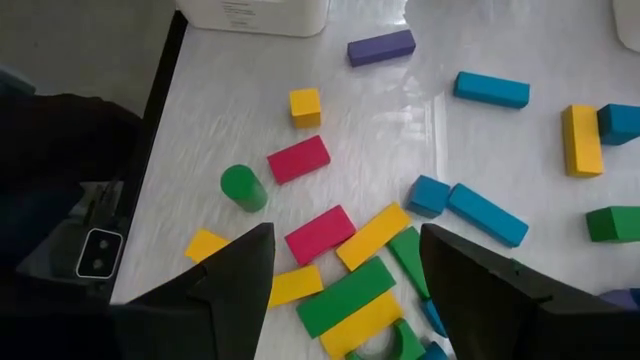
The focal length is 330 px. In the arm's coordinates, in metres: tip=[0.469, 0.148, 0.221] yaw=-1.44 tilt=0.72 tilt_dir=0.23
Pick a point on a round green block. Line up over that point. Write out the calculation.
Round green block: at (241, 185)
Where the gripper would land: (350, 276)
Gap right in the picture ≈ -0.090 m
Gap up in the picture ≈ 0.071 m
Picture right, in the arm's axes = (cos(yaw), sin(yaw)) = (cos(-1.44), sin(-1.44)) = (0.130, -0.991)
Picture up, in the arm's axes = (-sin(yaw), cos(yaw)) = (0.991, 0.130)
Move = gap right * picture right + gap up * picture up = -0.090 * (0.130, -0.991) + 0.071 * (0.991, 0.130) = (0.059, 0.098) m
Goal = tip + move = (0.469, 0.148) + (0.059, 0.098) = (0.528, 0.246) m
Length of the move = sqrt(0.059^2 + 0.098^2) = 0.114 m
Lined up before moving (within 0.02 m)? 0.114 >= 0.02, so no
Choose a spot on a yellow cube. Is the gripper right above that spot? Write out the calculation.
Yellow cube: at (303, 96)
Where the gripper would land: (350, 276)
Gap right in the picture ≈ -0.043 m
Gap up in the picture ≈ 0.177 m
Picture right, in the arm's axes = (cos(yaw), sin(yaw)) = (cos(-1.44), sin(-1.44)) = (0.130, -0.991)
Picture up, in the arm's axes = (-sin(yaw), cos(yaw)) = (0.991, 0.130)
Move = gap right * picture right + gap up * picture up = -0.043 * (0.130, -0.991) + 0.177 * (0.991, 0.130) = (0.170, 0.066) m
Goal = tip + move = (0.469, 0.148) + (0.170, 0.066) = (0.639, 0.214) m
Length of the move = sqrt(0.170^2 + 0.066^2) = 0.182 m
Lined up (within 0.02 m)? 0.182 >= 0.02, so no
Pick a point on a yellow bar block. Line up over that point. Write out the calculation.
Yellow bar block: at (392, 220)
Where the gripper would land: (350, 276)
Gap right in the picture ≈ 0.041 m
Gap up in the picture ≈ 0.052 m
Picture right, in the arm's axes = (cos(yaw), sin(yaw)) = (cos(-1.44), sin(-1.44)) = (0.130, -0.991)
Picture up, in the arm's axes = (-sin(yaw), cos(yaw)) = (0.991, 0.130)
Move = gap right * picture right + gap up * picture up = 0.041 * (0.130, -0.991) + 0.052 * (0.991, 0.130) = (0.057, -0.034) m
Goal = tip + move = (0.469, 0.148) + (0.057, -0.034) = (0.526, 0.114) m
Length of the move = sqrt(0.057^2 + (-0.034)^2) = 0.066 m
Lined up before moving (within 0.02 m)? 0.066 >= 0.02, so no
